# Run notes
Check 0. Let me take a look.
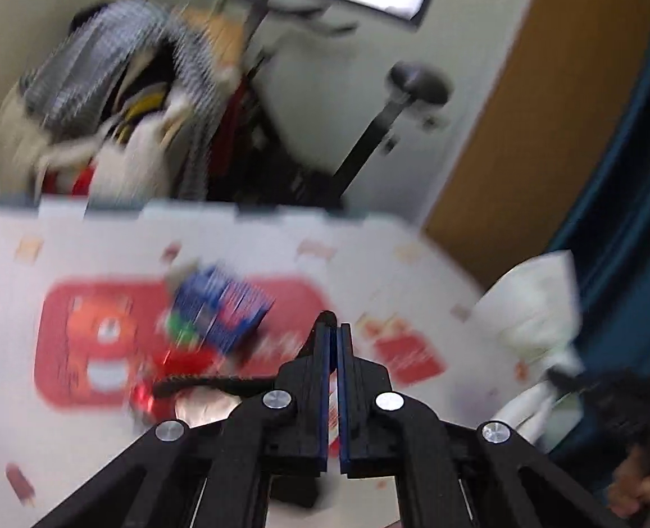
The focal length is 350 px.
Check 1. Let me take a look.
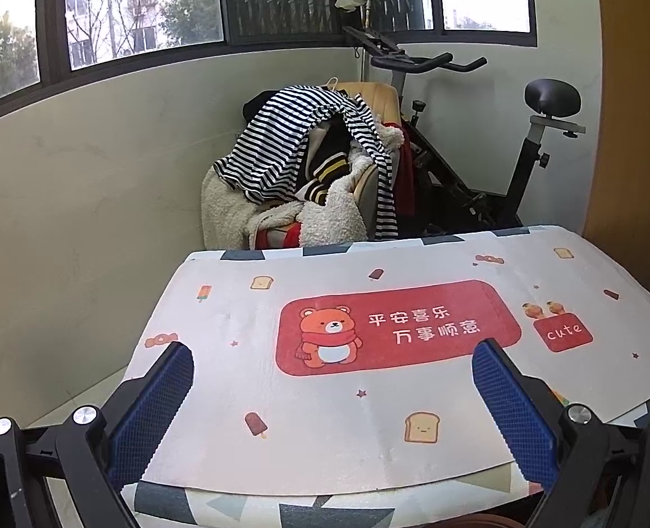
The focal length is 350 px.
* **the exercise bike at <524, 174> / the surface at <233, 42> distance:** 125.0 cm
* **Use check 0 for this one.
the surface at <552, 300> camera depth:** 27.2 cm
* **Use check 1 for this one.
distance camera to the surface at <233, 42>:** 119.2 cm
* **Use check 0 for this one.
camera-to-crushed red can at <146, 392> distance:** 24.0 cm
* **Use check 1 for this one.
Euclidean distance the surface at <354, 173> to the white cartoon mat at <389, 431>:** 65.5 cm
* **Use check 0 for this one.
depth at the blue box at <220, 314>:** 33.5 cm
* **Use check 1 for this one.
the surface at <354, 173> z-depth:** 86.4 cm
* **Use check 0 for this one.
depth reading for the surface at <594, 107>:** 51.7 cm
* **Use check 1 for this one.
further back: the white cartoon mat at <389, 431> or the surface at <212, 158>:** The surface at <212, 158>
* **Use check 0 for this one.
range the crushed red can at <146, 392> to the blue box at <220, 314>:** 11.7 cm
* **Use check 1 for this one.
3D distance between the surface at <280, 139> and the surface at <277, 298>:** 56.6 cm
